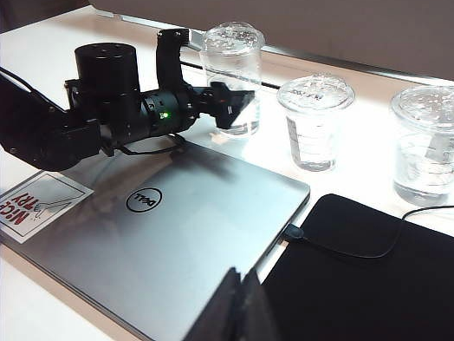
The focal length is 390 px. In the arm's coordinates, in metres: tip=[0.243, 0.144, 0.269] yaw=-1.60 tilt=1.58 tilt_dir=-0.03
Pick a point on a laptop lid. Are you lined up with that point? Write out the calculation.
Laptop lid: pixel (165, 219)
Going straight down, the gripper lands: below the picture
Gap right in the picture: about -0.126 m
Gap up in the picture: about 0.255 m
Picture right, in the arm's axes = (cos(yaw), sin(yaw)) = (cos(-1.60), sin(-1.60)) = (-0.029, -1.000)
Picture up, in the arm's axes = (-sin(yaw), cos(yaw)) = (1.000, -0.029)
Move = gap right * picture right + gap up * picture up = -0.126 * (-0.029, -1.000) + 0.255 * (1.000, -0.029) = (0.259, 0.119) m
New position = tip + move = (0.243, 0.144) + (0.259, 0.119) = (0.502, 0.263) m
Length of the move = sqrt(0.259^2 + 0.119^2) = 0.285 m
Lined up (within 0.02 m)? 0.285 >= 0.02, so no
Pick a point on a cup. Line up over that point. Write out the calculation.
Cup: pixel (235, 55)
Going straight down, the gripper lands: below the picture
Gap right in the picture: about -0.057 m
Gap up in the picture: about 0.399 m
Picture right, in the arm's axes = (cos(yaw), sin(yaw)) = (cos(-1.60), sin(-1.60)) = (-0.029, -1.000)
Picture up, in the arm's axes = (-sin(yaw), cos(yaw)) = (1.000, -0.029)
Move = gap right * picture right + gap up * picture up = -0.057 * (-0.029, -1.000) + 0.399 * (1.000, -0.029) = (0.401, 0.045) m
New position = tip + move = (0.243, 0.144) + (0.401, 0.045) = (0.644, 0.189) m
Length of the move = sqrt(0.401^2 + 0.045^2) = 0.404 m
Already lined up (within 0.02 m)? 0.404 >= 0.02, so no
